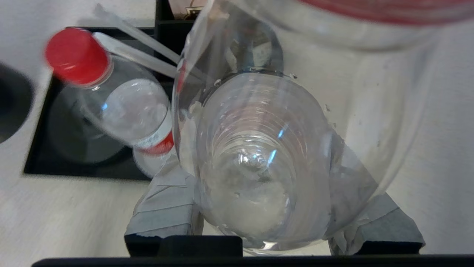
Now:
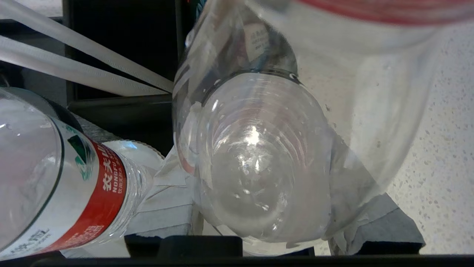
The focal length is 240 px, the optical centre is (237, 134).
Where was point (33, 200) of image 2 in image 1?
[155, 121]
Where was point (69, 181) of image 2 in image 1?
[166, 117]
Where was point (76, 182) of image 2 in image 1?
[168, 119]
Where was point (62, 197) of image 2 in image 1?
[163, 123]
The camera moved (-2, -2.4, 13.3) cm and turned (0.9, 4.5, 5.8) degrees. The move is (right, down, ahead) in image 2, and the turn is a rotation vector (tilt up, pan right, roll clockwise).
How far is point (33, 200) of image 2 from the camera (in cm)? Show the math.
Same point in image 1: (155, 121)
Lens distortion: small
Corrected for the turn = (155, 121) rotated by (-0.9, -4.5, -5.8) degrees = (133, 134)
Shift in x = 133 − 33 = 100 px
Pixels from centre = 133 − 237 = -104 px
Depth = (focal length × move right − pixels from centre × move ahead) ÷ shift = (240 × (-2) − (-104) × 13.3) ÷ 100 = (-480 − (-1383.2)) ÷ 100 = 903.2 ÷ 100 = 9.0 cm
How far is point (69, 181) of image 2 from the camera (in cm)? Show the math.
Same point in image 1: (166, 117)
Lens distortion: small
Corrected for the turn = (166, 117) rotated by (-0.9, -4.5, -5.8) degrees = (144, 129)
Shift in x = 144 − 69 = 75 px
Pixels from centre = 144 − 237 = -93 px
Depth = (focal length × move right − pixels from centre × move ahead) ÷ shift = (240 × (-2) − (-93) × 13.3) ÷ 75 = (-480 − (-1236.9)) ÷ 75 = 756.9 ÷ 75 = 10.1 cm
